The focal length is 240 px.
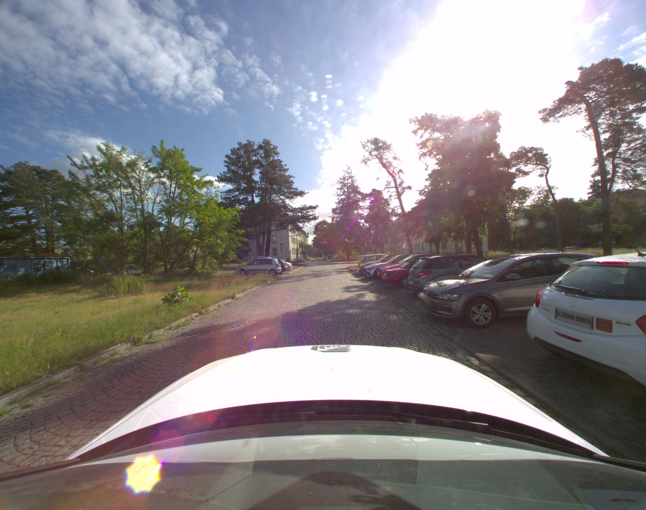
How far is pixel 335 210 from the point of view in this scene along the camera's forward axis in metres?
64.7

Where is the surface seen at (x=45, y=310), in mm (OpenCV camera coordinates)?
(-9105, 1808, 7796)

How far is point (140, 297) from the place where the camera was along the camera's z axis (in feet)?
27.9

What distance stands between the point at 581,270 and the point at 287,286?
10562 millimetres

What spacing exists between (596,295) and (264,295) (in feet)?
29.7

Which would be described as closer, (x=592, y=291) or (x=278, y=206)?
(x=592, y=291)

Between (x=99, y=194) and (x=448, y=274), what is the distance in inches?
949

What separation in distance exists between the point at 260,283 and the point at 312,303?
6.91m

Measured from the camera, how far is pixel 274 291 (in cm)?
1054

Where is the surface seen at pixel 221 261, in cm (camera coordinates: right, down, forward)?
(-774, 58, 1766)

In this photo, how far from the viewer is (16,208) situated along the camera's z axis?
3979 cm

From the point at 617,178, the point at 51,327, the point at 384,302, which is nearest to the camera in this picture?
the point at 51,327

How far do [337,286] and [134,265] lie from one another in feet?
59.3

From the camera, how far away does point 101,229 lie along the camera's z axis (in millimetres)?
16704

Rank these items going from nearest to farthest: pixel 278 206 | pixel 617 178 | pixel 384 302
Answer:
pixel 384 302
pixel 278 206
pixel 617 178

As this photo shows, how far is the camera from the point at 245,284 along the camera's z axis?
12039mm

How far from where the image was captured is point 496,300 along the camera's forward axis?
4.93 meters

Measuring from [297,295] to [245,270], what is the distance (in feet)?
38.5

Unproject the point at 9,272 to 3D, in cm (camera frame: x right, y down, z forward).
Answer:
(-1852, 110, 1406)

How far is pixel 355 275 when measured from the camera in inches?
707

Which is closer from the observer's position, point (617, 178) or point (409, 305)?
point (409, 305)

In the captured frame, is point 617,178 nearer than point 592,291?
No

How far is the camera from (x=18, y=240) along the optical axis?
35.7 m
